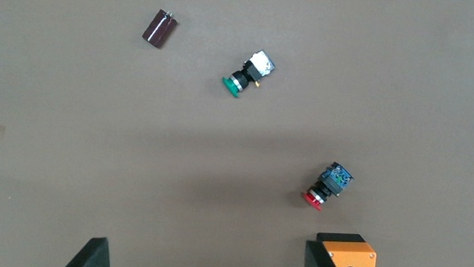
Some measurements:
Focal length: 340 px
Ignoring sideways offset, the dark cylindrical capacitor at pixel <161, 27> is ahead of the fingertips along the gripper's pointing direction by 35.9cm.
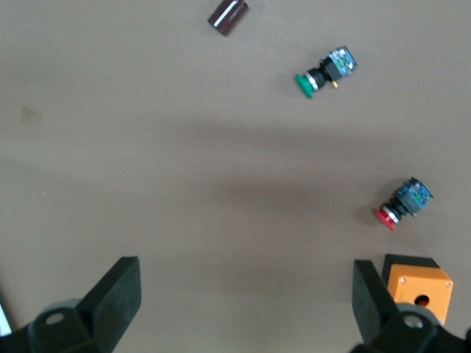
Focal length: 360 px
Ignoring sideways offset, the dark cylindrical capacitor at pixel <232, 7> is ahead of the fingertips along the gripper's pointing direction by 32.9cm.
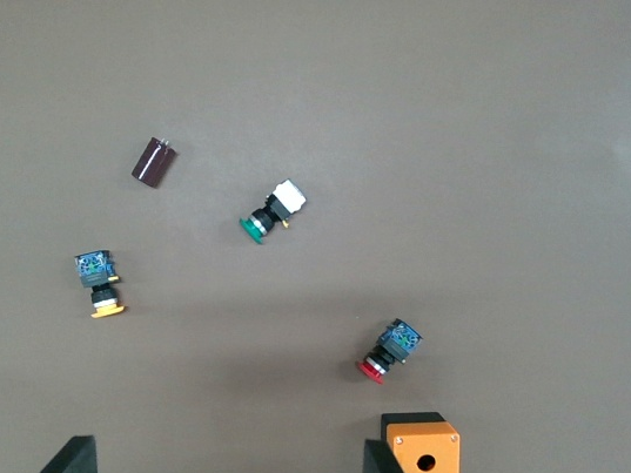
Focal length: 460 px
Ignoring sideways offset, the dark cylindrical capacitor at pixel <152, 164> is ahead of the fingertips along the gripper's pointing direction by 38.3cm.
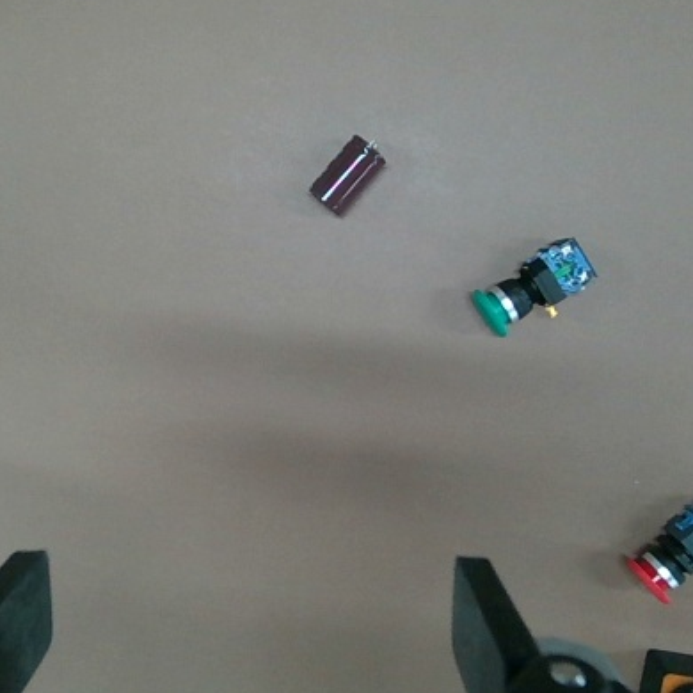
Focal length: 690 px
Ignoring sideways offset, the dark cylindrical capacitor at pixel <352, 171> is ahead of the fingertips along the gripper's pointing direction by 32.9cm.
